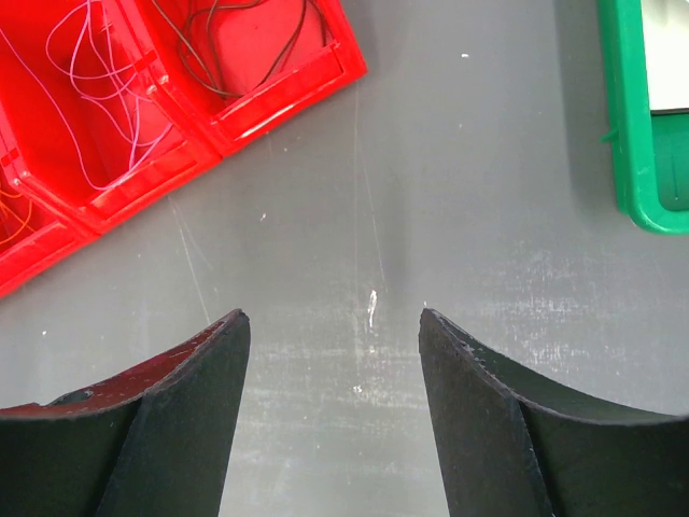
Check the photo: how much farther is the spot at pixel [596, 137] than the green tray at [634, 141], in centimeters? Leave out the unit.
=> 5.9
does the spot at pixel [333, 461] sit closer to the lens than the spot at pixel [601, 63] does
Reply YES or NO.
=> NO
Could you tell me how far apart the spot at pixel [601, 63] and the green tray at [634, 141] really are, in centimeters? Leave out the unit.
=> 9.2
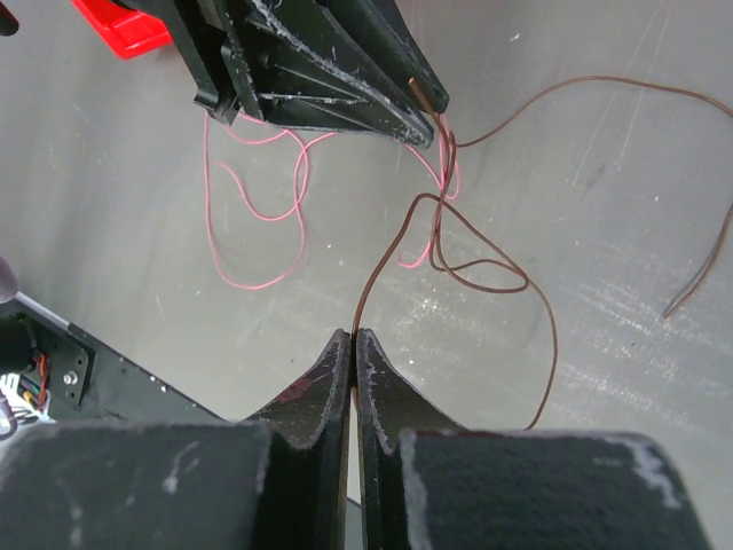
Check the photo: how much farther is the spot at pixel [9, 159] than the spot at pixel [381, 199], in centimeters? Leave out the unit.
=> 15.8
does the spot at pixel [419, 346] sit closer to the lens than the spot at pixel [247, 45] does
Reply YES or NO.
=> NO
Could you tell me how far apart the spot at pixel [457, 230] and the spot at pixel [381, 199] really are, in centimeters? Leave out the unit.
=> 6.3
